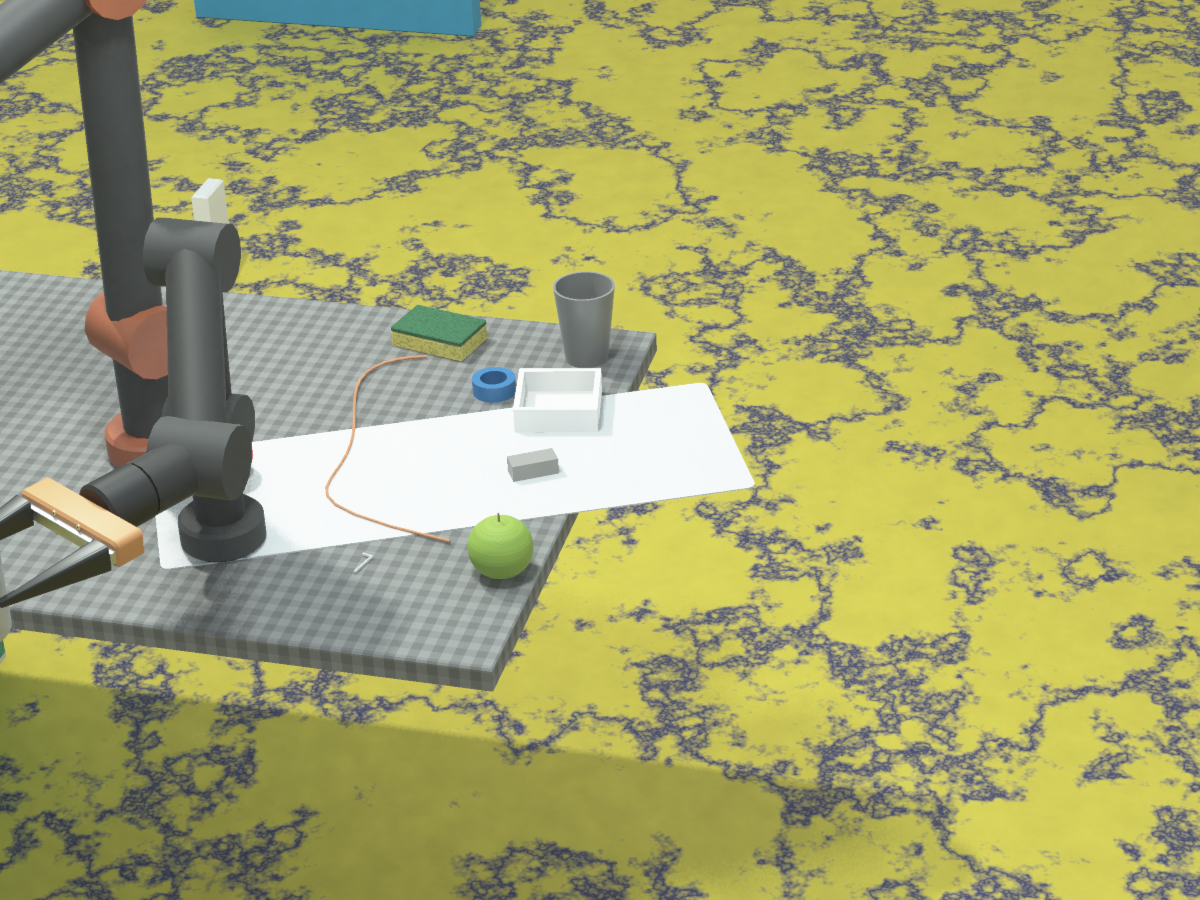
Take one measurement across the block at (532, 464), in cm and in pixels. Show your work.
Actual size ≈ 5.4 cm
Endpoints: (508, 469), (557, 460)
Size in the image = √((557 − 508)² + (469 − 460)²) = 50 px
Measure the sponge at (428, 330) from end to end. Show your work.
Actual size ≈ 10.9 cm
Endpoints: (395, 323), (482, 342)
Size in the image = √((482 − 395)² + (342 − 323)²) = 89 px
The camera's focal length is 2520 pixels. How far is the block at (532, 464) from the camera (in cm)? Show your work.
Distance = focal length × actual size ÷ size in the image = 2520 × 5.4 ÷ 50 = 272.2 cm
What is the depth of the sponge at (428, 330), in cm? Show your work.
Distance = focal length × actual size ÷ size in the image = 2520 × 10.9 ÷ 89 = 308.6 cm
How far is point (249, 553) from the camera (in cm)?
267.4
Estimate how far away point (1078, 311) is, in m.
4.407
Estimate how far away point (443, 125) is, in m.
5.167
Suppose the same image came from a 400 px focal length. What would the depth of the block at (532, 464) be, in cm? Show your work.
Distance = focal length × actual size ÷ size in the image = 400 × 5.4 ÷ 50 = 43.2 cm
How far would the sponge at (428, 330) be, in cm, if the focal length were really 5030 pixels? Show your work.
Distance = focal length × actual size ÷ size in the image = 5030 × 10.9 ÷ 89 = 616.0 cm
